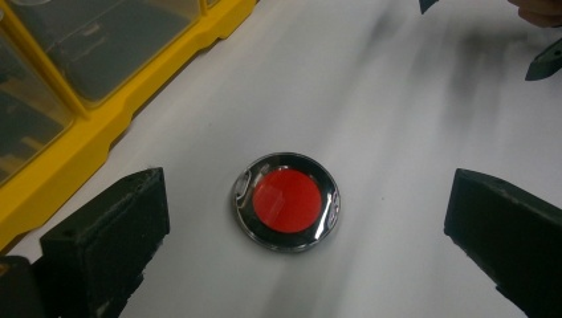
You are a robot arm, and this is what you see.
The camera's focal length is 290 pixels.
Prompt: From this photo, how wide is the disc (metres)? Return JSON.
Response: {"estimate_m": 0.063}

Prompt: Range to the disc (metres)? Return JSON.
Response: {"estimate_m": 0.171}

